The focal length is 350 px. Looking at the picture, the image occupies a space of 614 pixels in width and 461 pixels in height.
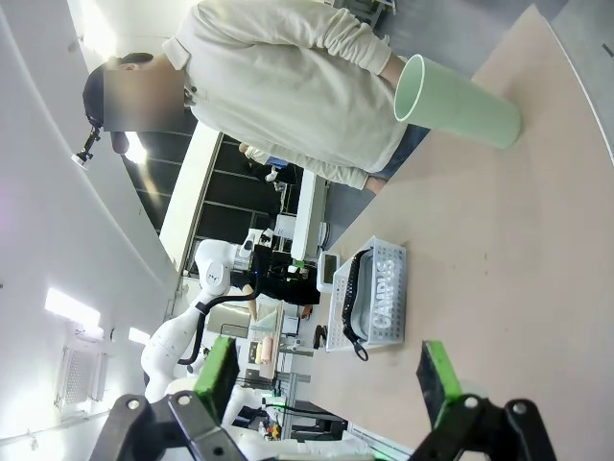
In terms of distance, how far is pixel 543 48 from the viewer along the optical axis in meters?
0.292

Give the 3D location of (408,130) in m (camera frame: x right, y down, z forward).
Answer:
(0.259, -0.271, 0.798)

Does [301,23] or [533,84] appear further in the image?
[301,23]

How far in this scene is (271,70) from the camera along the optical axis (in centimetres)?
68.4

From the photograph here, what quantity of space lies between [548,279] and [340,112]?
0.595 metres

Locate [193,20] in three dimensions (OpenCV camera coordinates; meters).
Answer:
(-0.230, -0.467, 0.615)

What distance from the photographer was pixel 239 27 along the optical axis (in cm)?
61.2

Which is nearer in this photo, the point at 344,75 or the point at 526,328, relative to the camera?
the point at 526,328

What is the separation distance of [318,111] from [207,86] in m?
0.259

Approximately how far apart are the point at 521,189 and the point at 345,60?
0.514 metres

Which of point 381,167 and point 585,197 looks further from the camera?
point 381,167

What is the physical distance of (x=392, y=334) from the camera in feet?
1.820

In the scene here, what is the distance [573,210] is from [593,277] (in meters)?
0.068

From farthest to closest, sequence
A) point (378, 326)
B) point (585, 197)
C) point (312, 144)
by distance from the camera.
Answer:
point (312, 144), point (378, 326), point (585, 197)

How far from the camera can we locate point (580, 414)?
0.653ft

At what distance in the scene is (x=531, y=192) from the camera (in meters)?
0.324

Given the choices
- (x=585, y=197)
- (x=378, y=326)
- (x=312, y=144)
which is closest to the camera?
(x=585, y=197)

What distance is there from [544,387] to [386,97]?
2.227 ft

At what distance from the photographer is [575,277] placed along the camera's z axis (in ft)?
0.809

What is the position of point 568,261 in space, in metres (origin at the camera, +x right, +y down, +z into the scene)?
(0.248, 0.019, 0.258)

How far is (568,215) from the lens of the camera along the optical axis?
26.5 centimetres

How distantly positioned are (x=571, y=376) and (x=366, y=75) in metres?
0.700

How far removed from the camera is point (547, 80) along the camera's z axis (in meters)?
0.293
